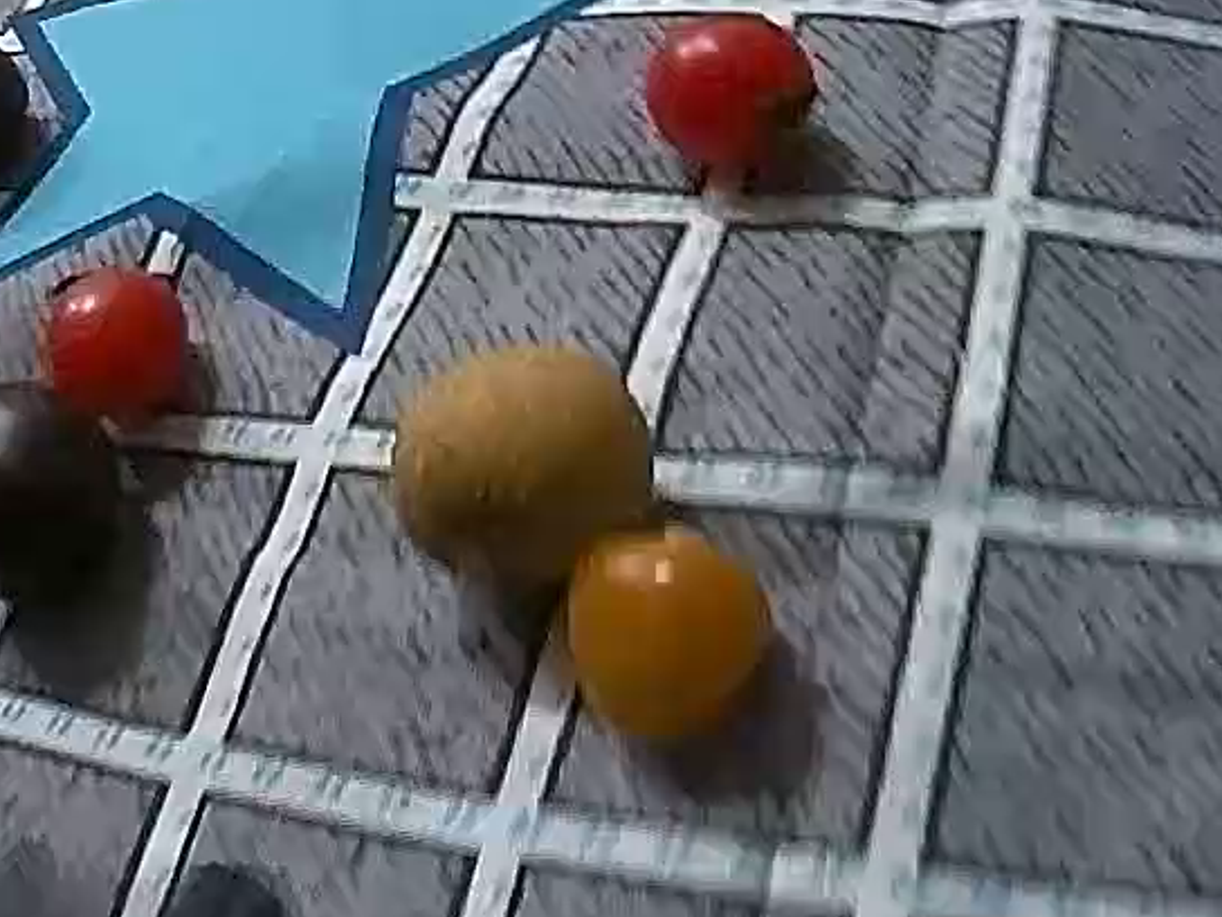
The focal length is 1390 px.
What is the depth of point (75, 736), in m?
0.146
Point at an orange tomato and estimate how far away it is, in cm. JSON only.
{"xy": [668, 632], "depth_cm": 13.0}
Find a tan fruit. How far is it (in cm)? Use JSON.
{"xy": [522, 466], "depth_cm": 13.4}
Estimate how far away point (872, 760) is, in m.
0.135
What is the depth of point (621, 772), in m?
0.137
